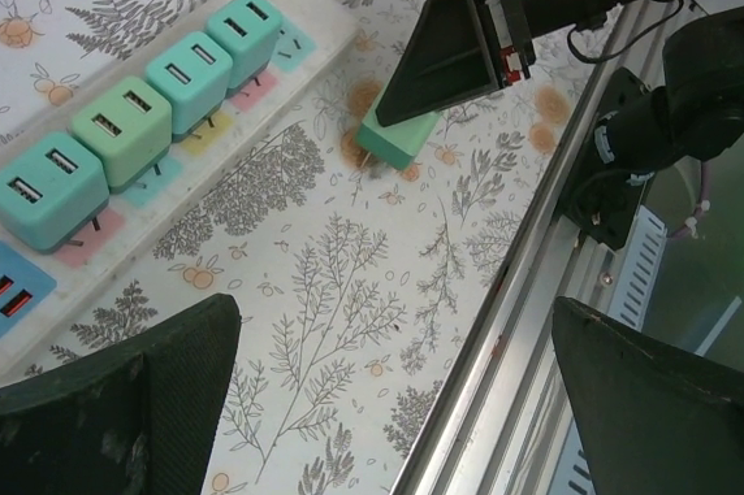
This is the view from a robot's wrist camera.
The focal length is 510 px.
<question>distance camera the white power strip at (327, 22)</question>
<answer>About 34.6 cm.</answer>
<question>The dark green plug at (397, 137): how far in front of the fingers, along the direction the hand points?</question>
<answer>About 19.4 cm.</answer>
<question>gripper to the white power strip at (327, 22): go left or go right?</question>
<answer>Left.</answer>
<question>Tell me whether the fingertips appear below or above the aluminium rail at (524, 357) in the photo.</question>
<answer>Above.</answer>
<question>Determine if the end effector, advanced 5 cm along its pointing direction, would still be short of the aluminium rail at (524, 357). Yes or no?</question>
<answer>Yes.</answer>
